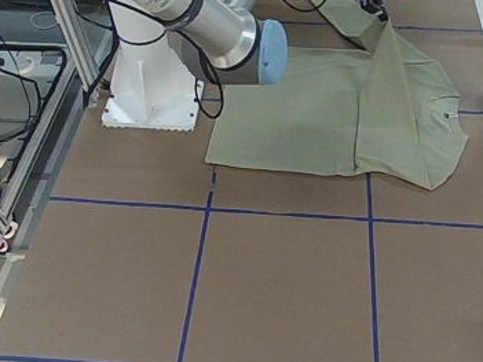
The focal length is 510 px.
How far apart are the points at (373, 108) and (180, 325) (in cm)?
81.5
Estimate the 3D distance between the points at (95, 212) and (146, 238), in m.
0.162
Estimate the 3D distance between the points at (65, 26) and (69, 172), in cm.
36.5
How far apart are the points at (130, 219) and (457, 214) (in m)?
0.803
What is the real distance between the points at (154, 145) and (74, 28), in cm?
34.7
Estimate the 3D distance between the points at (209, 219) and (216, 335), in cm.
30.0
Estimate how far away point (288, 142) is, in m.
1.386
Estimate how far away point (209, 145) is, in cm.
137.2
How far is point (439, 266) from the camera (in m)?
1.164
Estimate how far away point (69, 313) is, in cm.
109.4
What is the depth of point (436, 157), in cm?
134.9
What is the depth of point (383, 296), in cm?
111.9
